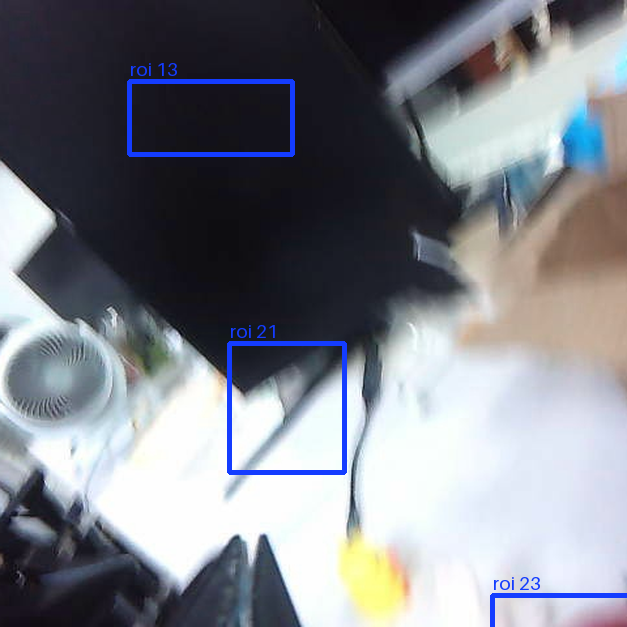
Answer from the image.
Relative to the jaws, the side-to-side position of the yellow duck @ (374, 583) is 47 mm right.
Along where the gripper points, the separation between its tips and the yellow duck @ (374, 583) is 173 mm.
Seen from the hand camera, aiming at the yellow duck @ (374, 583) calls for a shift down.
